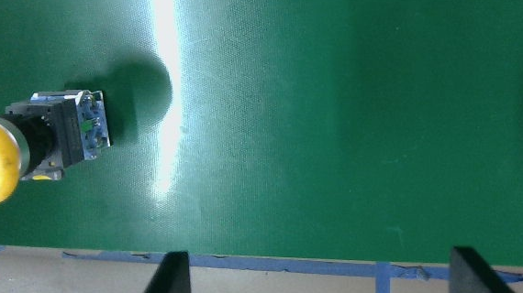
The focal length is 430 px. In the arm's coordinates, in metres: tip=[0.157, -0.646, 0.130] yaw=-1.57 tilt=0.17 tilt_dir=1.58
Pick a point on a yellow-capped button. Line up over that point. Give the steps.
Yellow-capped button: at (5, 155)
Going straight down, the gripper lands at: (328, 203)
Error right in the image ≈ -0.135 m
Error up in the image ≈ 0.035 m
Image right, in the arm's axes = (cos(yaw), sin(yaw)) = (cos(-1.57), sin(-1.57)) = (0.001, -1.000)
Image up, in the arm's axes = (-sin(yaw), cos(yaw)) = (1.000, 0.001)
Move = error right * image right + error up * image up = -0.135 * (0.001, -1.000) + 0.035 * (1.000, 0.001) = (0.035, 0.135) m
Target = tip + move = (0.157, -0.646) + (0.035, 0.135) = (0.192, -0.511) m
Length of the move = sqrt(0.035^2 + 0.135^2) = 0.139 m
Lined up before the move (within 0.02 m)? 0.139 >= 0.02, so no
